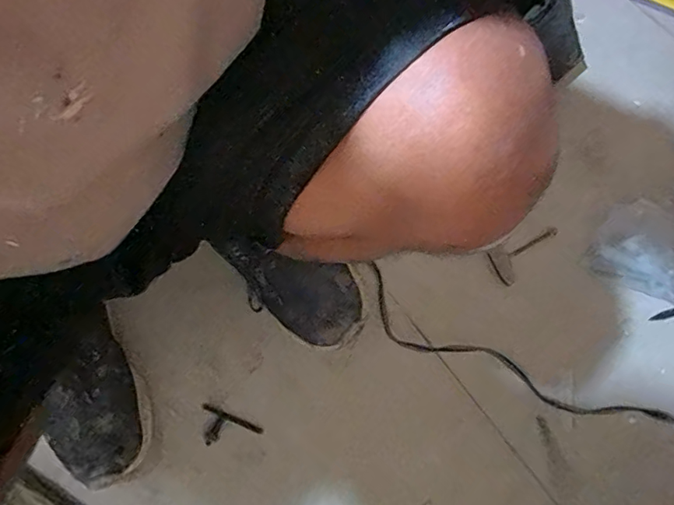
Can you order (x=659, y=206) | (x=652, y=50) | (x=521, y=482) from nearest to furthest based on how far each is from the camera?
(x=521, y=482), (x=659, y=206), (x=652, y=50)

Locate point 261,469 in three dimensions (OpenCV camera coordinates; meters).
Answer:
(-0.085, 0.247, 0.584)

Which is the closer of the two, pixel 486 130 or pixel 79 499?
pixel 486 130

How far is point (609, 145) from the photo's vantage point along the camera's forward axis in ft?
2.111

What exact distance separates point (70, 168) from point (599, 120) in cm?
65.3

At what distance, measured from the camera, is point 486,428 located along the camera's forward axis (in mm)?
586

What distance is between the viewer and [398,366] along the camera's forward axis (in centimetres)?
61.5

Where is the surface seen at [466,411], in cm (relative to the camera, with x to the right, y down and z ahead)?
(15.5, 18.9, 59.5)

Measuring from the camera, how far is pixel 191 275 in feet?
2.037

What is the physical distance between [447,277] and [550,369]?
163mm

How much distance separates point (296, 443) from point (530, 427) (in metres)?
0.273

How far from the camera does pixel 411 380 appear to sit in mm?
611

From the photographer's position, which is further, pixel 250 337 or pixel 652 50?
pixel 652 50

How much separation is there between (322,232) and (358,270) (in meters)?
0.315

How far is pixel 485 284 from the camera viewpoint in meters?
0.630

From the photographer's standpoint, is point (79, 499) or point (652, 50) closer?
point (79, 499)

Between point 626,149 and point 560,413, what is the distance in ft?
1.167

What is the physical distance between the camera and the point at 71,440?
0.548 metres

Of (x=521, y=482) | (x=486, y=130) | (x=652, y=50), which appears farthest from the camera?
(x=652, y=50)

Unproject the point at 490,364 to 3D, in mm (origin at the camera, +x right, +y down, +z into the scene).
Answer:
(185, 134, 596)

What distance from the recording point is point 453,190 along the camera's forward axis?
0.788ft

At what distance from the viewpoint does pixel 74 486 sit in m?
0.577

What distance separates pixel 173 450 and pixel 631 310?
57.1cm
